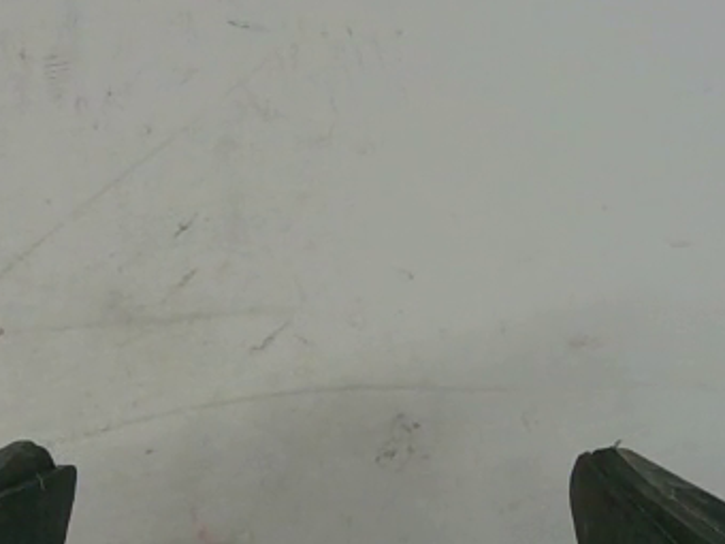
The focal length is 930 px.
The point at <384, 353> lies at roughly 22 centimeters from the camera.
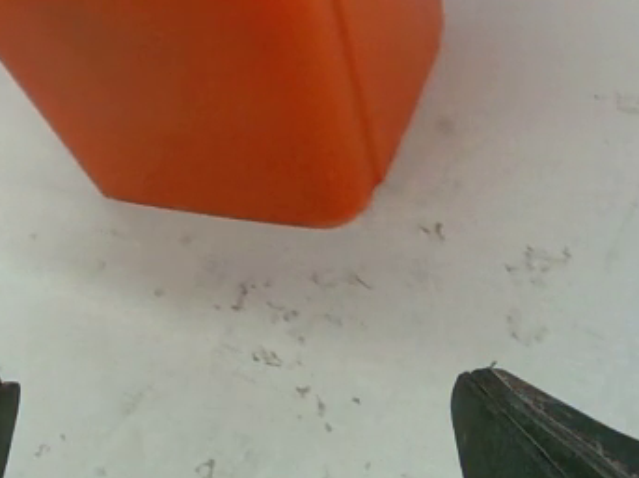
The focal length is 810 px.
The point at <574, 203> lies at roughly 52 centimeters from the camera.
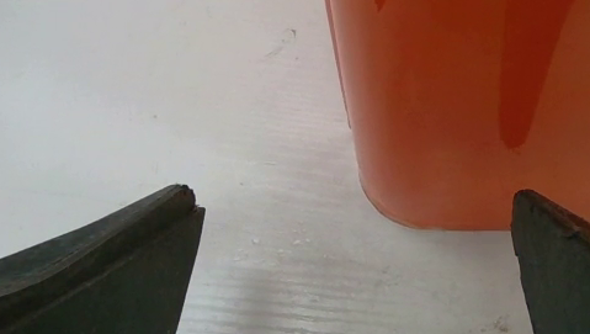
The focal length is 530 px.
The point at <402, 223> lies at roughly 21 centimeters from the camera.
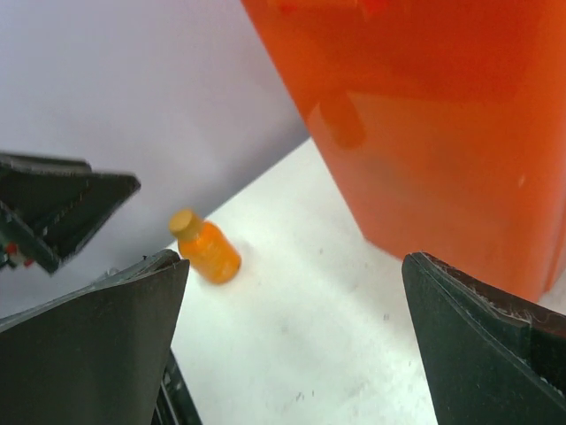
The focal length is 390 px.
The point at <327, 76> lies at roughly 29 centimeters from the camera.
